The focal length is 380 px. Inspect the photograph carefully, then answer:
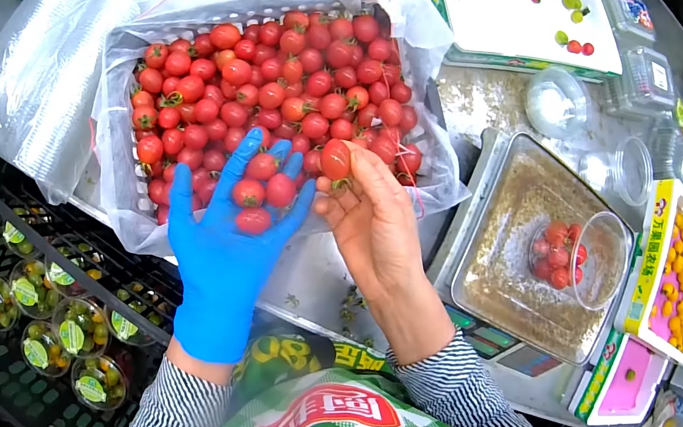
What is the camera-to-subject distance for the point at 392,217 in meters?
0.288

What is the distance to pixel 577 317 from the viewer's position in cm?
50.0

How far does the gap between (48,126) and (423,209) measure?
463 millimetres

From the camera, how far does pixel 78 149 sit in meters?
0.393

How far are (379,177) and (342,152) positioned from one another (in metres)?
0.036

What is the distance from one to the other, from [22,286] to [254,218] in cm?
52.7

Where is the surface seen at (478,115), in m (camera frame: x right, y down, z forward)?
(0.227, -0.155, 0.569)

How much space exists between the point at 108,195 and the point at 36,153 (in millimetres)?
152

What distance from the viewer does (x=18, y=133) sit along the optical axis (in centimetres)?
32.7

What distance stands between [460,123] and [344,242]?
33.9cm

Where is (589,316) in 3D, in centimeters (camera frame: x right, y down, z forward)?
(42.0, 16.7, 50.7)

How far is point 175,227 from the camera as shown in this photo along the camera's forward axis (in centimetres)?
28.1

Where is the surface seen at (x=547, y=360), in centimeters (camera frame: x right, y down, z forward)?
(37.4, 25.4, 55.8)

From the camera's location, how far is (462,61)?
0.521 metres

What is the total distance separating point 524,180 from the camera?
46.9 cm

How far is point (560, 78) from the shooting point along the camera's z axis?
53.1 centimetres

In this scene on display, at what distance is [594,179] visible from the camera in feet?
1.984
